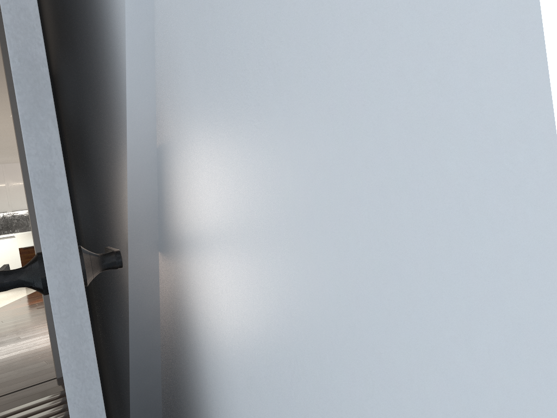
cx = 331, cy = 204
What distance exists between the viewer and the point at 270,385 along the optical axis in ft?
1.56

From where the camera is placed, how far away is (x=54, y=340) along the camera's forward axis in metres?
3.26

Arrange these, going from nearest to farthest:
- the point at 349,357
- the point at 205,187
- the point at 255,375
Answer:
the point at 349,357
the point at 255,375
the point at 205,187

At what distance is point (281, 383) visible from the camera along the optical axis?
0.45 meters

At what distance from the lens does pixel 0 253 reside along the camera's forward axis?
9771mm

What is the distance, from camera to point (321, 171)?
33 cm

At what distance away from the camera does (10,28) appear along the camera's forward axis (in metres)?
0.59

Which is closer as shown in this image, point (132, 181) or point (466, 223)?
point (466, 223)

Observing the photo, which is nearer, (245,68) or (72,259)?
(245,68)

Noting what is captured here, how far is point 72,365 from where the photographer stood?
23.9 inches

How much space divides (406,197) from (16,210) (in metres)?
12.1

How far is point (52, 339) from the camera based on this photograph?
128 inches

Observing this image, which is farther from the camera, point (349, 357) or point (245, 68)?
point (245, 68)

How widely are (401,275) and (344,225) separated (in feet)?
0.20

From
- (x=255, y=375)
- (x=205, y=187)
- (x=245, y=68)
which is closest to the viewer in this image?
(x=245, y=68)

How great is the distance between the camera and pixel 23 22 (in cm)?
60

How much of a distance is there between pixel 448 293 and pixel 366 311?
79mm

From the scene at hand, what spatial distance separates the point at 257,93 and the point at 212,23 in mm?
121

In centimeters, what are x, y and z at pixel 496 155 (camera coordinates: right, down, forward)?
(7, -2, 20)

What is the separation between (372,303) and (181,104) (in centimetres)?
42

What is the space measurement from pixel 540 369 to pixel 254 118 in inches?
11.8

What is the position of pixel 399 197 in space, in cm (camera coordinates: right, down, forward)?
(4, 0, 26)

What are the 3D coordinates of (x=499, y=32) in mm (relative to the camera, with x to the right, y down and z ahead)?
(67, -68, 189)
